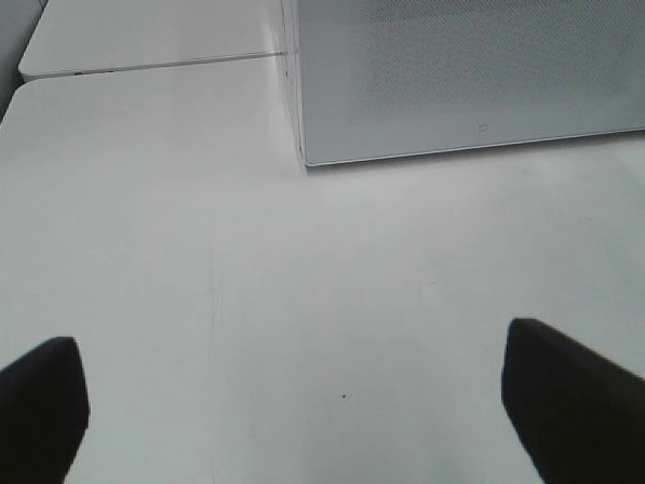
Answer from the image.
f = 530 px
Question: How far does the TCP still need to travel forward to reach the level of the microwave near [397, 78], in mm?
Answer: The microwave near [397, 78] is 376mm ahead.

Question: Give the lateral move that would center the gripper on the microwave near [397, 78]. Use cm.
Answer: Just about 9.1cm right.

